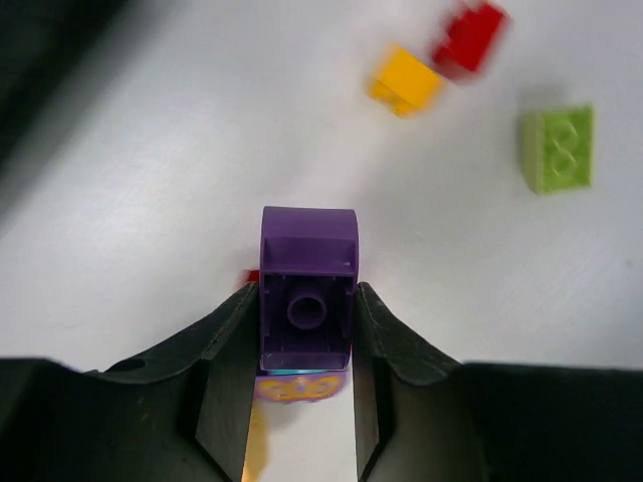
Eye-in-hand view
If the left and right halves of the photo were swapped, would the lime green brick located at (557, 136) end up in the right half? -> No
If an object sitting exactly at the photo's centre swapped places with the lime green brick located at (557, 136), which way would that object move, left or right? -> Right
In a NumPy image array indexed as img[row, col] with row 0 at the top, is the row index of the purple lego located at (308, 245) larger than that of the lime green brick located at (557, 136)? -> Yes
